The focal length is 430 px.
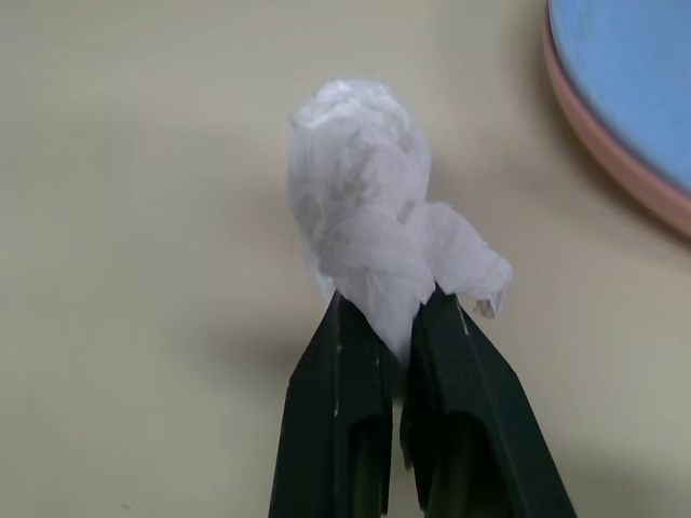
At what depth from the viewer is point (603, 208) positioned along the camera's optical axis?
0.463 feet

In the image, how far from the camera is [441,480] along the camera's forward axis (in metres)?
0.064

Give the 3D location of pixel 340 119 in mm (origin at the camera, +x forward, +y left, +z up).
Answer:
(90, 0, 30)

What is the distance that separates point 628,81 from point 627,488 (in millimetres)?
132

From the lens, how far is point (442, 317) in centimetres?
6.8

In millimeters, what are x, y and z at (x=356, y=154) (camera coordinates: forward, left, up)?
(82, -3, 20)

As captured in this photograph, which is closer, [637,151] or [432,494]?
[432,494]

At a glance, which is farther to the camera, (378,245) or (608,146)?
(608,146)

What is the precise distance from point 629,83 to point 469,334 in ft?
0.452

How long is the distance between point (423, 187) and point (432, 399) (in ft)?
0.147

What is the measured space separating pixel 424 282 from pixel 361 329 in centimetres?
1.4

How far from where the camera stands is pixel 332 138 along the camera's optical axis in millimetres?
86

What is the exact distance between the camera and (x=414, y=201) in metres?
0.084

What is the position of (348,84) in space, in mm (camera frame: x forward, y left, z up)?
(107, -2, 44)

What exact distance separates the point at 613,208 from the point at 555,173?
2.2cm

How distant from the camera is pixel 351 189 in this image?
78 millimetres

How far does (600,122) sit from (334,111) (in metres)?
0.099

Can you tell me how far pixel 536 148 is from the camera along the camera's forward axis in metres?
0.155

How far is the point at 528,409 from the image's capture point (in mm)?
61

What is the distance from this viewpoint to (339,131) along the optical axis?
8.7 centimetres

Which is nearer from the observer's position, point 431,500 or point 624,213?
point 431,500
